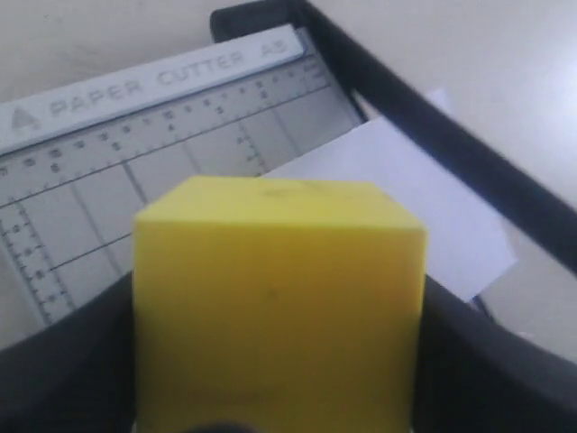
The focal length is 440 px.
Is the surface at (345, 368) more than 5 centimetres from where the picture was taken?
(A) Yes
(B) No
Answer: (A)
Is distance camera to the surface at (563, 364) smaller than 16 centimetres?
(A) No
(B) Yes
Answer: (B)
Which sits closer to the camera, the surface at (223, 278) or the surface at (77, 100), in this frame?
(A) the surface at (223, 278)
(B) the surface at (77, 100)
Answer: (A)
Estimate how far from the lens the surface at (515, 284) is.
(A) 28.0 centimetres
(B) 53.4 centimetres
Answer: (A)
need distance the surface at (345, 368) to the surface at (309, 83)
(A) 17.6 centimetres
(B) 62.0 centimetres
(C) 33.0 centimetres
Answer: (A)
